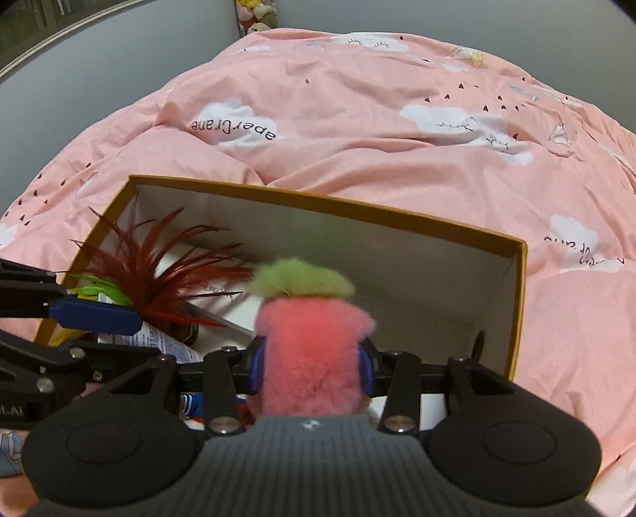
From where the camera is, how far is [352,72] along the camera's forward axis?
40.7 centimetres

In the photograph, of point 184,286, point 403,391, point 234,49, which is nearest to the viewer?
point 403,391

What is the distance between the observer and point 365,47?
655 mm

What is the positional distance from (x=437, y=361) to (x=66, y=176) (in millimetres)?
650

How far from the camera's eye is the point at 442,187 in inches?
12.17

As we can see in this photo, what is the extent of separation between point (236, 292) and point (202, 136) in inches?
11.88

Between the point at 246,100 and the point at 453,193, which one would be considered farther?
the point at 246,100

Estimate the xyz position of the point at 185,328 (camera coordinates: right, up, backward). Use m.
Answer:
(-0.106, -0.051, -0.228)

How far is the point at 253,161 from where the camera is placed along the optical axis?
1.207ft

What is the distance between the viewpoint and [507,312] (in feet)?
0.365

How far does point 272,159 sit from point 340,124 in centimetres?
10.9

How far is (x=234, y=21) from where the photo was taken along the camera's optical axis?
4.794 feet

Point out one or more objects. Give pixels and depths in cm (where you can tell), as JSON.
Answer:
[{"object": "pink cloud-print bedspread", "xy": [357, 131], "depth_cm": 36.6}, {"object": "open cardboard box", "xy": [512, 302], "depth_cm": 10.7}, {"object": "pink plush strawberry", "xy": [313, 350]}]

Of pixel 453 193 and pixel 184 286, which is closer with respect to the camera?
pixel 184 286

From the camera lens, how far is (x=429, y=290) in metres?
0.181

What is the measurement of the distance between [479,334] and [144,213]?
0.931 ft

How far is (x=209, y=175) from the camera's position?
330mm

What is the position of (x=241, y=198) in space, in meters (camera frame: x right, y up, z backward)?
(-0.044, 0.043, -0.180)
